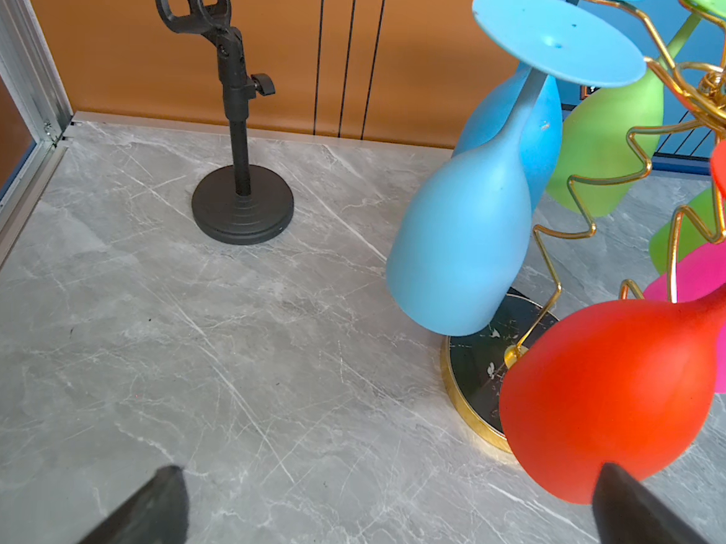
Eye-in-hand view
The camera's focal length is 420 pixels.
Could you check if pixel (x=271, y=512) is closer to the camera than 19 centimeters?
No.
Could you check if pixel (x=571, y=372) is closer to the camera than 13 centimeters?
No.
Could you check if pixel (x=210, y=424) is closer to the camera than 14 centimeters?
No.
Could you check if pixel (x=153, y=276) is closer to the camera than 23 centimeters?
No.
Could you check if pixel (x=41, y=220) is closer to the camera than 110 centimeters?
Yes.
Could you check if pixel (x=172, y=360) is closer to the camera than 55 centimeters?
Yes.
